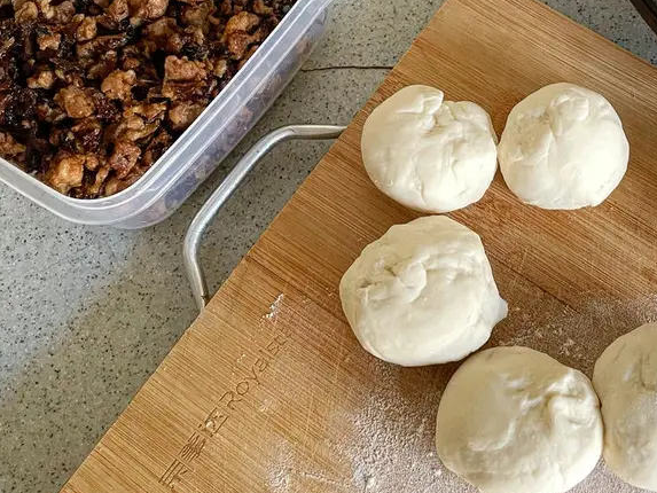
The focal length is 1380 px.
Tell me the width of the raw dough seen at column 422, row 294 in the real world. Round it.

About 6 cm across.

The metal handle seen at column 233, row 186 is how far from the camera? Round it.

Its depth is about 59 cm.

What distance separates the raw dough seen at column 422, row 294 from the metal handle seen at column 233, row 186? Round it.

They're about 11 cm apart.

